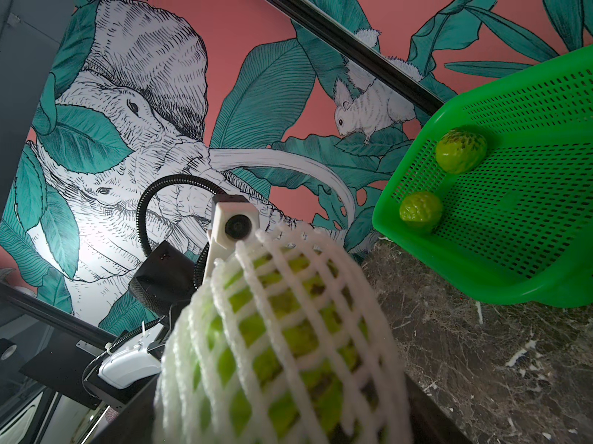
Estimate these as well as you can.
<question>If I drew a straight line from the spot at (x=556, y=211) to the spot at (x=170, y=303), how long would it be (centimeters)? Just the number.</question>
<answer>46</answer>
<question>Is it the spot at (x=196, y=201) or the spot at (x=556, y=211) that's closer to the camera?</question>
<answer>spot at (x=556, y=211)</answer>
<question>How far away from the viewer does the spot at (x=516, y=55) sit (centimeters)? Just the number.</question>
<answer>47</answer>
<question>I want to know how far the spot at (x=314, y=54) is from the camera. (Unit: centimeters) Just the number.</question>
<answer>66</answer>
<question>Check which of the spot at (x=170, y=303) and the spot at (x=455, y=275) is farther from the camera.</question>
<answer>spot at (x=455, y=275)</answer>
